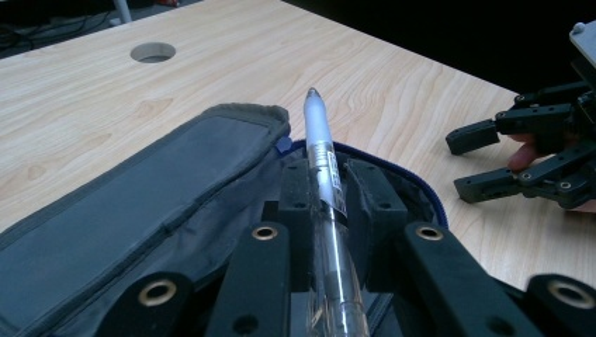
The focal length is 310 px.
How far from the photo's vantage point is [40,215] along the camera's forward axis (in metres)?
0.19

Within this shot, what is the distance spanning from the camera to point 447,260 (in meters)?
0.06

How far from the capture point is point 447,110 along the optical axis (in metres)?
0.34

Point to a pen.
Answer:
(324,169)

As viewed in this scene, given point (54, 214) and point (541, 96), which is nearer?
point (54, 214)

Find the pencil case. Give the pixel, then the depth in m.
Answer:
(141,211), 0.174 m

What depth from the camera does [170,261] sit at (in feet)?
0.53

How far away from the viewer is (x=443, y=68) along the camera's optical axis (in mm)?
400

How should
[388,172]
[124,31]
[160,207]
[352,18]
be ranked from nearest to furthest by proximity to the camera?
[160,207] < [388,172] < [124,31] < [352,18]

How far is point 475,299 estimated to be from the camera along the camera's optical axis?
0.171ft

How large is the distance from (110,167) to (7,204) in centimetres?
6.4

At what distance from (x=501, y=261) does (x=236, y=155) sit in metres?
0.20

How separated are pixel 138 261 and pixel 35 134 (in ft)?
0.61

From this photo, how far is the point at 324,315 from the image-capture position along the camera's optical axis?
80 mm

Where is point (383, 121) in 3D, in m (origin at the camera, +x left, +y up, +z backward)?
(-0.086, 0.048, -0.310)

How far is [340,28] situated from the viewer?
1.483 feet

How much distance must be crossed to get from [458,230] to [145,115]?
0.28 meters

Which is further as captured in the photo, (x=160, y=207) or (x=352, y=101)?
(x=352, y=101)

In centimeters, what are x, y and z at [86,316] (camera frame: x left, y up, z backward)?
(9.6, -6.7, -13.7)
